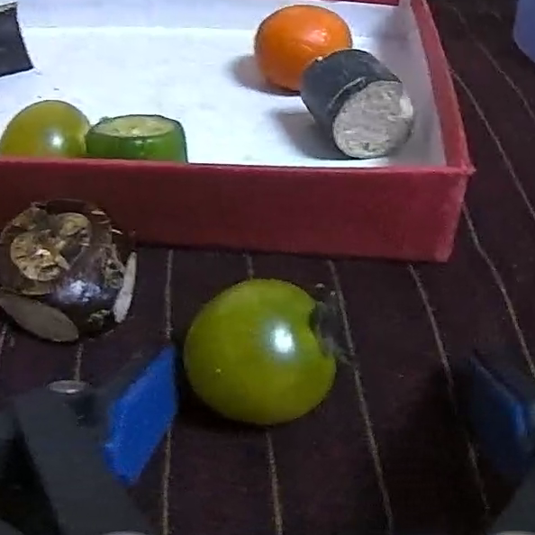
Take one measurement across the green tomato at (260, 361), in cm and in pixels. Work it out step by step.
Physical size ≈ 3.3 cm
Edge pixels: (260, 278), (260, 425)
Apparent size = 425 − 278 = 147 px
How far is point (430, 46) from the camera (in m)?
0.272
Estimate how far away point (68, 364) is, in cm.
16.4
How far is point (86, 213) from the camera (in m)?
0.181
